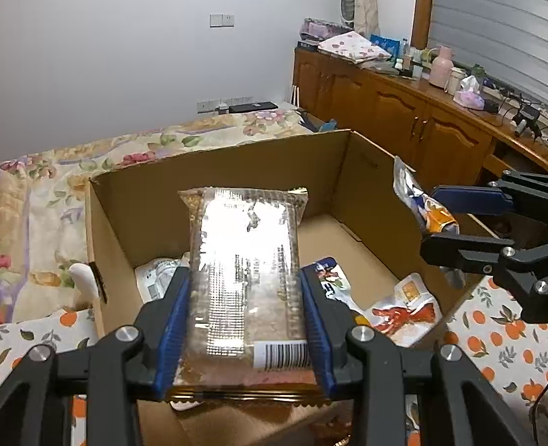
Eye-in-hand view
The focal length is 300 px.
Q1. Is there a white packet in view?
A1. Yes.

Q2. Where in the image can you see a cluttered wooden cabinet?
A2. (423, 116)

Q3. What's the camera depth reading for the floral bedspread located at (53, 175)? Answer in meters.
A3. 0.855 m.

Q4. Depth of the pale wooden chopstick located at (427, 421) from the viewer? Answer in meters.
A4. Can't see any pale wooden chopstick.

